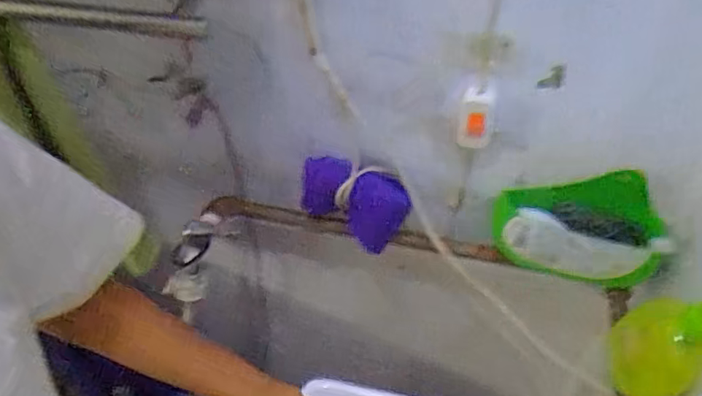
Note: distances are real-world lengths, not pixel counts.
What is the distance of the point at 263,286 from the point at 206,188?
0.901ft

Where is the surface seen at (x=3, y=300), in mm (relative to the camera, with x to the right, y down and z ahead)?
(-218, 64, 348)

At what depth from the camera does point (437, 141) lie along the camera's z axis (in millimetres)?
650

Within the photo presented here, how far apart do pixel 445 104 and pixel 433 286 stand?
35.4cm

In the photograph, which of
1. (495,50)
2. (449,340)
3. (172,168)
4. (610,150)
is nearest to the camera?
(495,50)

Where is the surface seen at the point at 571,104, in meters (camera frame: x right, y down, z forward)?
(0.226, -0.096, 0.567)

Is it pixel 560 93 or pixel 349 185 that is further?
pixel 349 185

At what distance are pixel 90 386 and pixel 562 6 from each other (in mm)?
555

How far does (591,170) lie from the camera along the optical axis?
0.624 metres

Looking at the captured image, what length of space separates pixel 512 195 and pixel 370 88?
21.9 centimetres

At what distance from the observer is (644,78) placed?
20.60 inches

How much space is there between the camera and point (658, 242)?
2.008ft

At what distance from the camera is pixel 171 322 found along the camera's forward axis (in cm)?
53.7

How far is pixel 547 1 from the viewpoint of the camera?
0.485 m

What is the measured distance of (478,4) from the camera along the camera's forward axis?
1.665 feet

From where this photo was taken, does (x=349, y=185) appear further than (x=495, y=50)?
Yes

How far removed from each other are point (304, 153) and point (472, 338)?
0.494 meters

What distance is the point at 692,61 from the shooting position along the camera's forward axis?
1.634 ft

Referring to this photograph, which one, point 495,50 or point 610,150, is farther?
point 610,150

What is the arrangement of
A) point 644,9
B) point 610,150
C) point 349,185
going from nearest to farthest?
point 644,9
point 610,150
point 349,185

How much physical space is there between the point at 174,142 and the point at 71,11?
0.904 ft

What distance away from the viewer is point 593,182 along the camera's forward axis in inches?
24.89

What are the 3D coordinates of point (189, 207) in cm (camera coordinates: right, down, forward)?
(-22.5, 1.3, 77.1)
